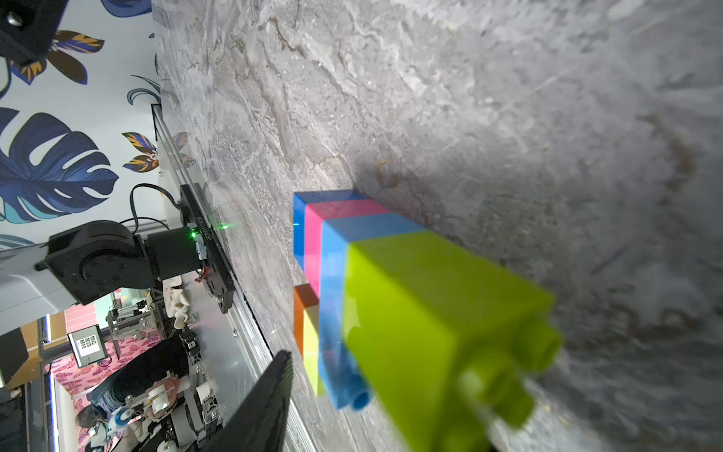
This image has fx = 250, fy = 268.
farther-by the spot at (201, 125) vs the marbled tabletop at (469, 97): 21.0 cm
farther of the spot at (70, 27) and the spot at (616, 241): The spot at (70, 27)
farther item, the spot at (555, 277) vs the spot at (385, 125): The spot at (385, 125)
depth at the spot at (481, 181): 8.4 cm
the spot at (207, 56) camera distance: 23.2 cm
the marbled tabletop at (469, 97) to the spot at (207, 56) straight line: 24.9 cm
